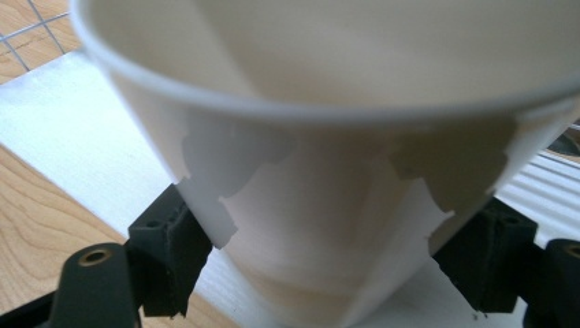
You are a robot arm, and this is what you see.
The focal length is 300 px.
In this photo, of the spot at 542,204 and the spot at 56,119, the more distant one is the spot at 56,119.
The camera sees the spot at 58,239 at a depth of 14 cm.
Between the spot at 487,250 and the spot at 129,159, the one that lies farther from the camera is the spot at 129,159.
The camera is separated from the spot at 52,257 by 14 cm.
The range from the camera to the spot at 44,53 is 24 cm.
